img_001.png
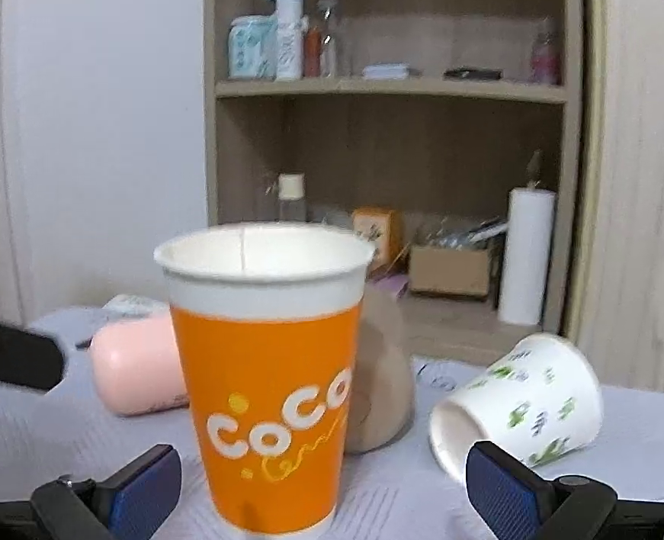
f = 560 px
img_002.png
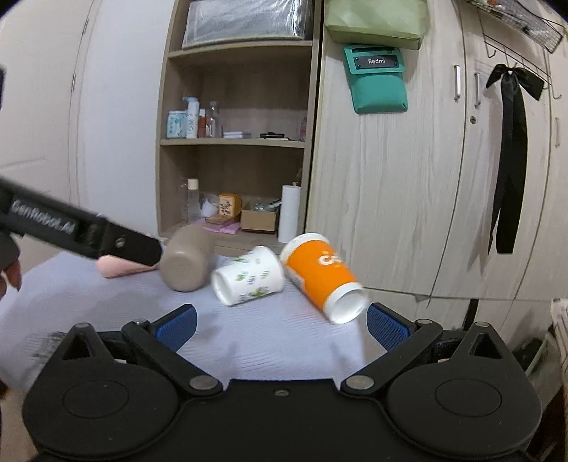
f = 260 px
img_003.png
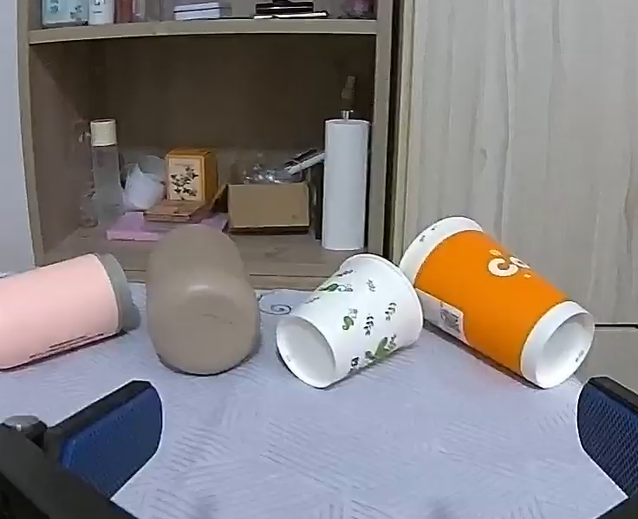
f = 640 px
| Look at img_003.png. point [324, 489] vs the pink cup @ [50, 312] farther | the pink cup @ [50, 312] |
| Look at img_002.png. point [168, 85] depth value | 68.8 cm |
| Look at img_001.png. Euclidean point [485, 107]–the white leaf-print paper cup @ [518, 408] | 72.3 cm |
